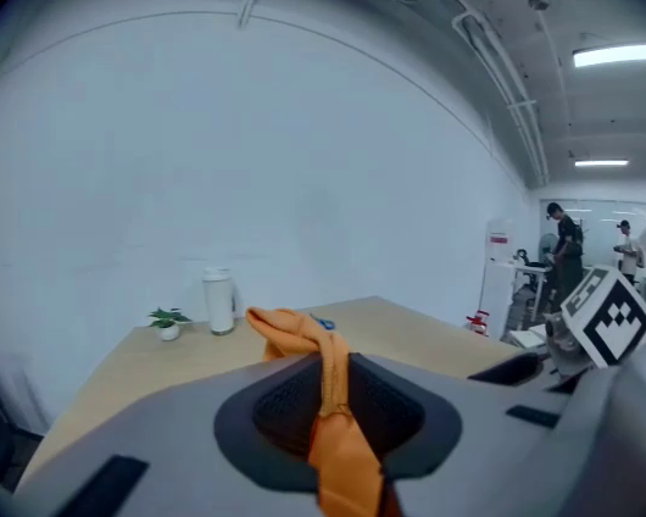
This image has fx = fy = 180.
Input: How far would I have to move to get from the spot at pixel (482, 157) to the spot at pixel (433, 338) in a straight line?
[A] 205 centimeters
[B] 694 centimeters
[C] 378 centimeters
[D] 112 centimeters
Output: [A] 205 centimeters
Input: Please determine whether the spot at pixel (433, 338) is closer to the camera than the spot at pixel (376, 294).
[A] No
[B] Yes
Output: [B] Yes
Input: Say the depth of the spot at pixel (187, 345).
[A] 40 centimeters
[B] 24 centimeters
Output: [A] 40 centimeters
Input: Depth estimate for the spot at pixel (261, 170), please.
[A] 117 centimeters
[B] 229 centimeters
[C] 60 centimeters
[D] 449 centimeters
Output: [C] 60 centimeters
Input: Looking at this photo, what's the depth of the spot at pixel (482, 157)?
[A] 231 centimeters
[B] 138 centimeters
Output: [B] 138 centimeters
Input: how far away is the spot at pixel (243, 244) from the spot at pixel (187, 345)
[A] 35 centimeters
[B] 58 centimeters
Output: [A] 35 centimeters
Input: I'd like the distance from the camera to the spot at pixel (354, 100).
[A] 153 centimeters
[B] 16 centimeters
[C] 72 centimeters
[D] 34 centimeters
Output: [C] 72 centimeters
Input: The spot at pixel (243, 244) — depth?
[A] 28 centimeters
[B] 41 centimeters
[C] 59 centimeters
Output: [C] 59 centimeters
